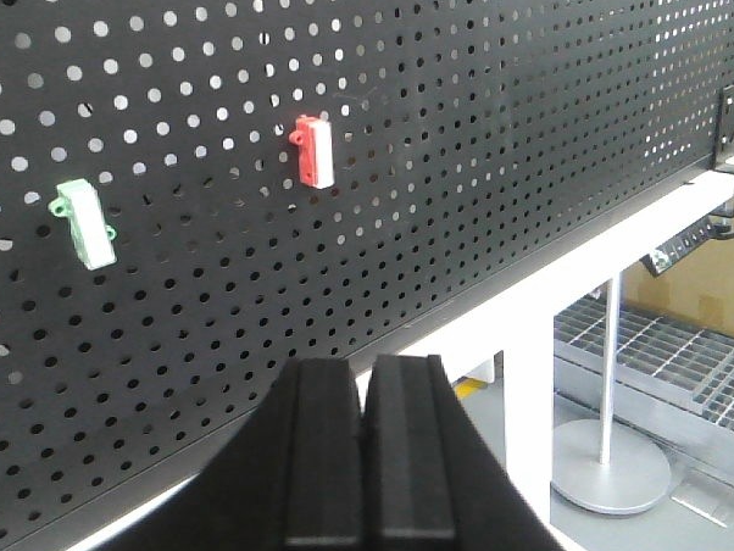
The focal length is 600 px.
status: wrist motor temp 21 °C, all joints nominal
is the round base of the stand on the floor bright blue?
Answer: No, it's grey.
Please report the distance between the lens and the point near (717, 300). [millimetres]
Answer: 1411 millimetres
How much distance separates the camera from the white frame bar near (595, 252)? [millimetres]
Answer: 565 millimetres
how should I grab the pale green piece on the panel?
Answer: Pinch its sides gently, pull straight out.
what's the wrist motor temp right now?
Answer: The wrist motor is at 21 °C.
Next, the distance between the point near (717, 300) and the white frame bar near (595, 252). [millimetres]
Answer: 1039 millimetres
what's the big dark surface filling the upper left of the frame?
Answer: A black perforated panel.
